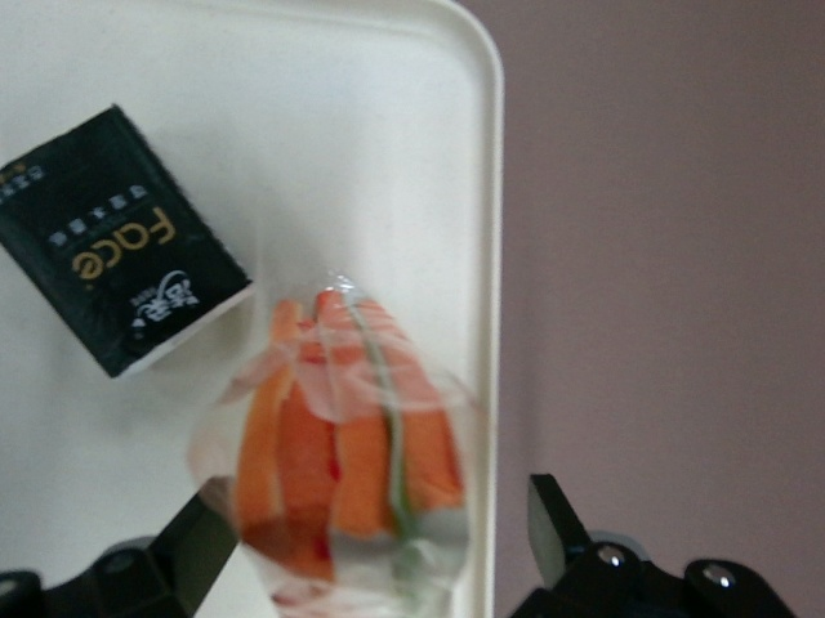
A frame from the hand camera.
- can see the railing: no
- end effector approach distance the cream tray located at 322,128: 63 millimetres
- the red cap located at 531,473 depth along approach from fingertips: no red cap in this image
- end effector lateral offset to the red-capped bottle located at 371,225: red-capped bottle not visible
